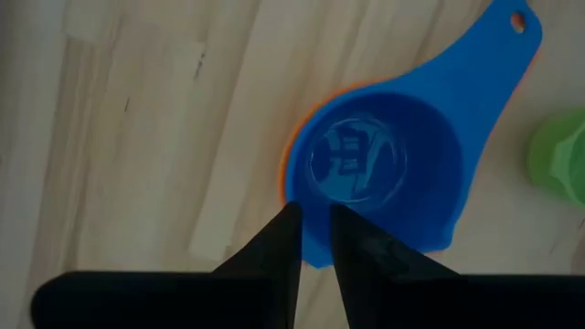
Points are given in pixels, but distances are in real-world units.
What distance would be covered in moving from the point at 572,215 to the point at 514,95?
0.095 meters

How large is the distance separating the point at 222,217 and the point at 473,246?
16.8cm

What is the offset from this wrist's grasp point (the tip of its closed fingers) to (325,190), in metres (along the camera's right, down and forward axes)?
(0.008, -0.006, 0.059)

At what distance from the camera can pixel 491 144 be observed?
0.184 metres

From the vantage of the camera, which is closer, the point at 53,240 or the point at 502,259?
the point at 53,240

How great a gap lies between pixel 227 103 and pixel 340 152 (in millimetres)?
70

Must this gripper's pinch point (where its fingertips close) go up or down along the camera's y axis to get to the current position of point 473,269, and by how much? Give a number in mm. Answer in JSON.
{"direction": "down", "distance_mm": 51}

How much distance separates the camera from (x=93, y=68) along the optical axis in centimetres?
16.1

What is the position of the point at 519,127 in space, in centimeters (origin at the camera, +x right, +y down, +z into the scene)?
(14.0, -2.5, 18.2)

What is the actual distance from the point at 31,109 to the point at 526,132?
0.963ft

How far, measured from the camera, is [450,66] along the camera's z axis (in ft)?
0.549

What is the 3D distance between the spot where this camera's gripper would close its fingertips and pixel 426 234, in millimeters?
67

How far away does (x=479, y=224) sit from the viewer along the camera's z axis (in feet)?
0.638

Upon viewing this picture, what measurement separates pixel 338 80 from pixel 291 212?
10.4 centimetres

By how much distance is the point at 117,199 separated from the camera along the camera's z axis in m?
0.177

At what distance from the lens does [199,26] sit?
0.160 meters

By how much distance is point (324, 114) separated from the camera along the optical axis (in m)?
0.142

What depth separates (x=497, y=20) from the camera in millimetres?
166

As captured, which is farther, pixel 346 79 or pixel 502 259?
pixel 502 259

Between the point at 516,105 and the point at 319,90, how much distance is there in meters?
0.122

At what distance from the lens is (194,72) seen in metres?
0.165

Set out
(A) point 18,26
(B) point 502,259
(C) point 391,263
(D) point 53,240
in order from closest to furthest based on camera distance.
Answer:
(C) point 391,263 < (A) point 18,26 < (D) point 53,240 < (B) point 502,259

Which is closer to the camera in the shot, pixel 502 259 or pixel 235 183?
pixel 235 183

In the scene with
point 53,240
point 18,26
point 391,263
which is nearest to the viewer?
point 391,263

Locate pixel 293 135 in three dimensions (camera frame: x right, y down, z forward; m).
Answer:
(0.000, -0.019, 0.175)

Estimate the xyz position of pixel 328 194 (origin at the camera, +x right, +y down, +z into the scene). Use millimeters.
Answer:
(19, 15, 169)

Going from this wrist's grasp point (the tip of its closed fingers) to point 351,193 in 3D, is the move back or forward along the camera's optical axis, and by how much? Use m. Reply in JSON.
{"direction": "forward", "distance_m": 0.061}
